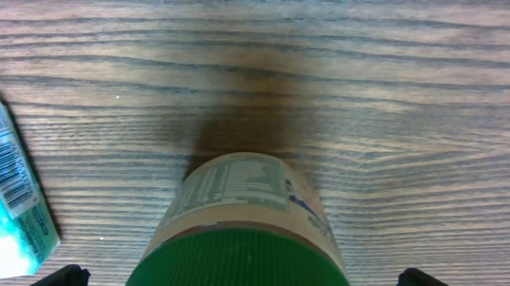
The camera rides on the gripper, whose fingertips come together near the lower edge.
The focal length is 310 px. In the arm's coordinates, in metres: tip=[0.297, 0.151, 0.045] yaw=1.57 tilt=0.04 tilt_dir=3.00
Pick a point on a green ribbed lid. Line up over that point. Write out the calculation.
Green ribbed lid: at (235, 284)
Going straight down, the gripper lands at: (250, 202)
Gap right in the image ≈ -0.003 m
Gap up in the image ≈ 0.024 m, ignoring height (the point only appears below the landing spot because of the viewpoint)
Image right, in the arm's axes = (cos(yaw), sin(yaw)) = (cos(1.57), sin(1.57)) = (0.001, 1.000)
Image up, in the arm's axes = (-sin(yaw), cos(yaw)) = (-1.000, 0.001)
Move = gap right · image right + gap up · image up = -0.003 · (0.001, 1.000) + 0.024 · (-1.000, 0.001) = (-0.024, -0.003) m
New position = tip + move = (0.297, 0.151) + (-0.024, -0.003) = (0.273, 0.148) m
Distance to move = √((-0.024)² + (-0.003)²) = 0.024 m
Lined up before the move (within 0.02 m)? 0.024 ≥ 0.02, so no
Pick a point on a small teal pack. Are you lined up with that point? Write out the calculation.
Small teal pack: at (2, 232)
Going straight down, the gripper lands at: (250, 202)
Gap right in the image ≈ -0.100 m
Gap up in the image ≈ -0.003 m
Image right, in the arm's axes = (cos(yaw), sin(yaw)) = (cos(1.57), sin(1.57)) = (0.001, 1.000)
Image up, in the arm's axes = (-sin(yaw), cos(yaw)) = (-1.000, 0.001)
Move = gap right · image right + gap up · image up = -0.100 · (0.001, 1.000) + (-0.003) · (-1.000, 0.001) = (0.003, -0.100) m
New position = tip + move = (0.297, 0.151) + (0.003, -0.100) = (0.300, 0.051) m
Distance to move = √(0.003² + (-0.100)²) = 0.100 m
Lined up (within 0.02 m)? 0.100 ≥ 0.02, so no
